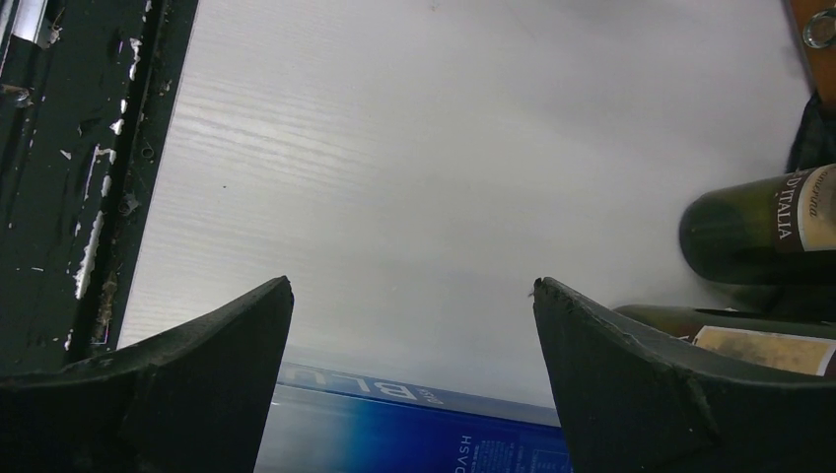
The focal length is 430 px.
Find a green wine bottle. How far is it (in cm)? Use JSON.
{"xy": [758, 226], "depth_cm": 27.3}
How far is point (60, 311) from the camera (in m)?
0.220
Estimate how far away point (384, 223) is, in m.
0.271
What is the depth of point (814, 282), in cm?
26.8
